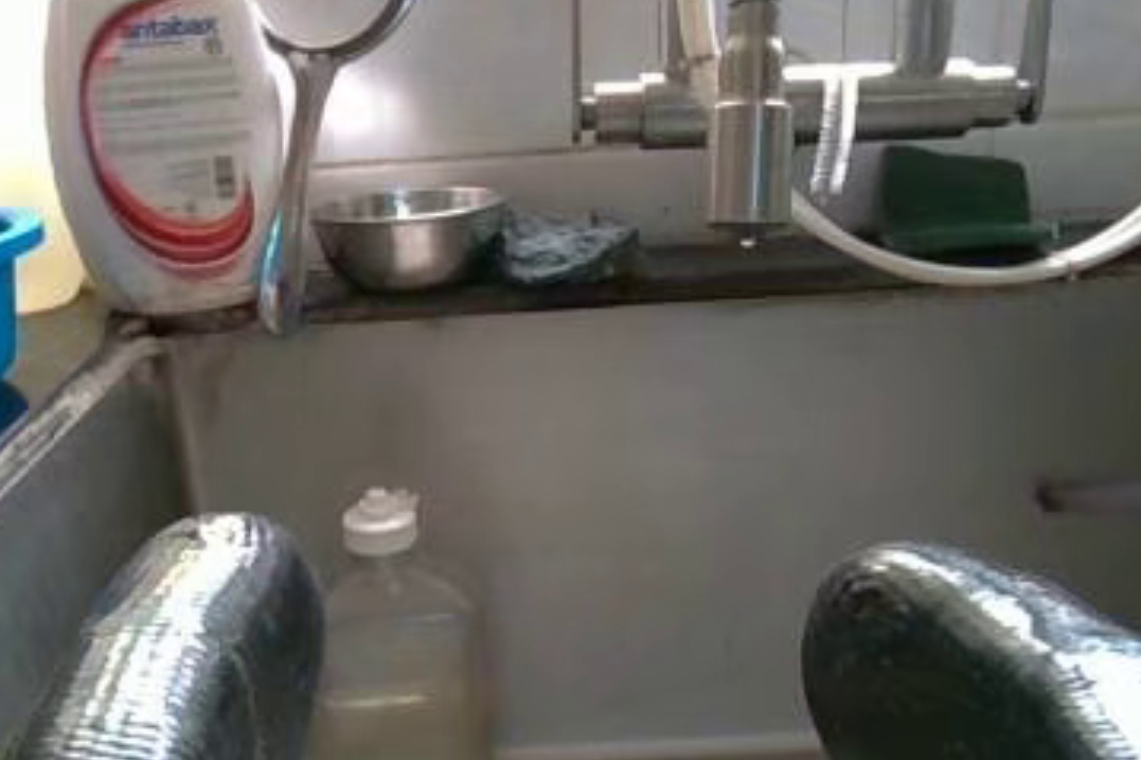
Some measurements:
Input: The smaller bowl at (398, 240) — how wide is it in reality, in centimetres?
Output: The smaller bowl at (398, 240): about 7.6 cm.
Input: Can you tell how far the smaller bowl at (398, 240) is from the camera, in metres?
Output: 0.526 m, roughly.
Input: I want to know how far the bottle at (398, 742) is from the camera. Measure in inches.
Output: About 20.8 in from the camera.
